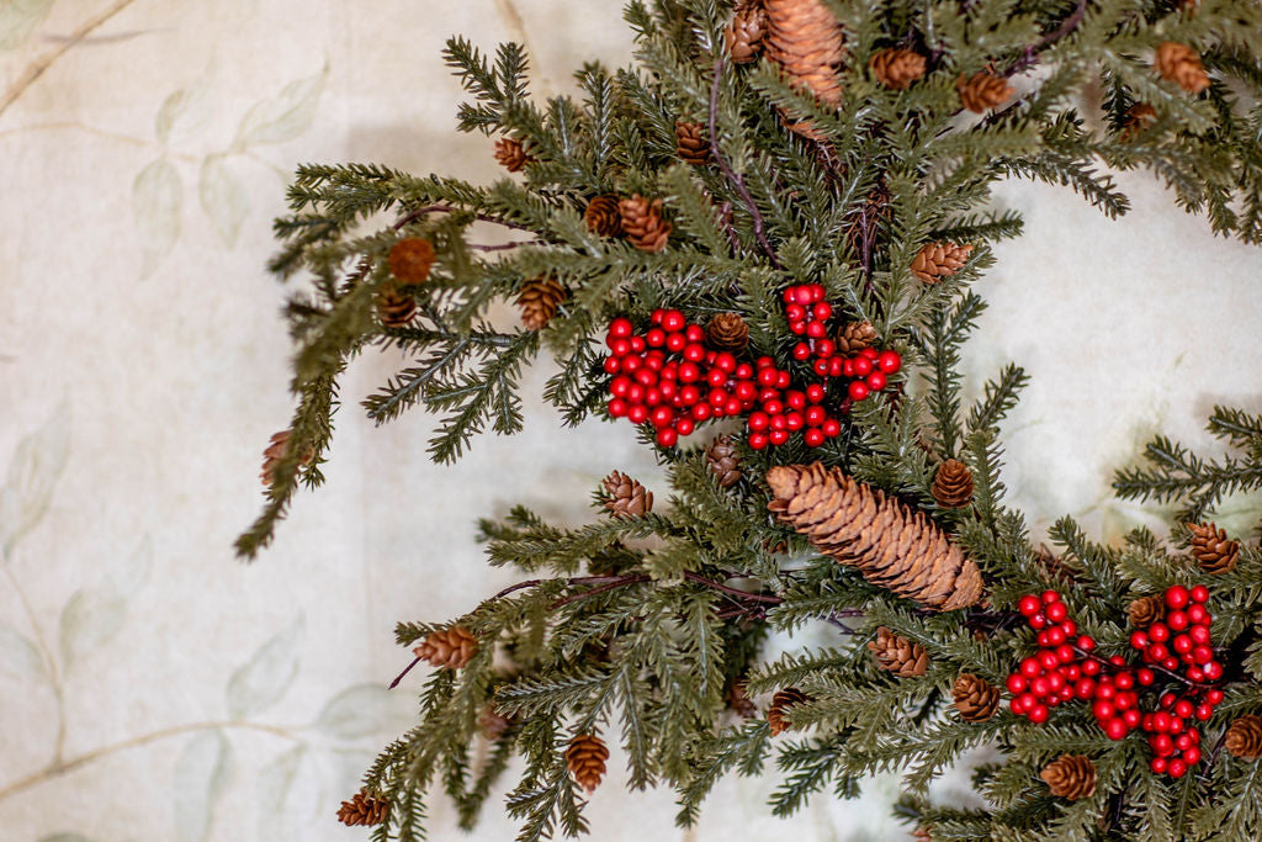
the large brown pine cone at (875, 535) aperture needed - 0.03 meters.
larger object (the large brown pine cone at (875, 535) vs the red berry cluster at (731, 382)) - The red berry cluster.
